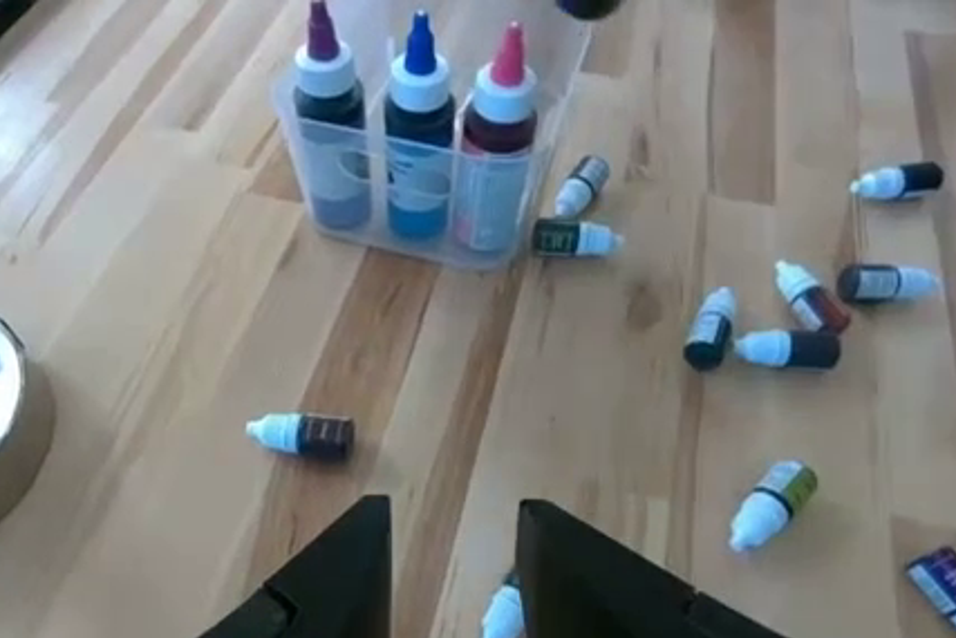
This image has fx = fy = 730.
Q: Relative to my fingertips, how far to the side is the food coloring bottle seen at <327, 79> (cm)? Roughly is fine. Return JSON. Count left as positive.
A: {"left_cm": 4}
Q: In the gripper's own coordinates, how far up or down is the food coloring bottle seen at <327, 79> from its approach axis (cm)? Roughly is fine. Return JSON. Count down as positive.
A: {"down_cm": -8}
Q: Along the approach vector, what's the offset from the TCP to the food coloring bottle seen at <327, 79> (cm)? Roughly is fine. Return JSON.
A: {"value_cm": 26}
